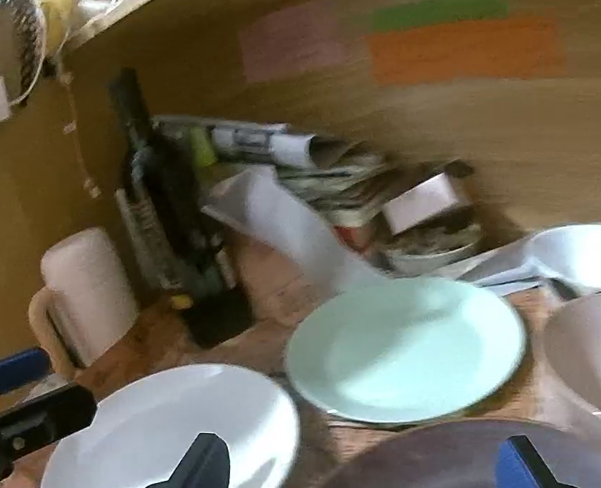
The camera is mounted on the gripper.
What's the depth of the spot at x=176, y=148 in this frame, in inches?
15.9 inches or so.
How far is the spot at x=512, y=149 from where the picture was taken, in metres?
Roughly 0.419 metres from the viewpoint.
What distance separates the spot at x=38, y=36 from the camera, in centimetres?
Somewhere near 35.8 centimetres.
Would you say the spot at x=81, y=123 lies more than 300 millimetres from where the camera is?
Yes.
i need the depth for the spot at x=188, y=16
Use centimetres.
43.4 centimetres from the camera.
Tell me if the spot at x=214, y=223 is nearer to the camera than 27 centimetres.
No.
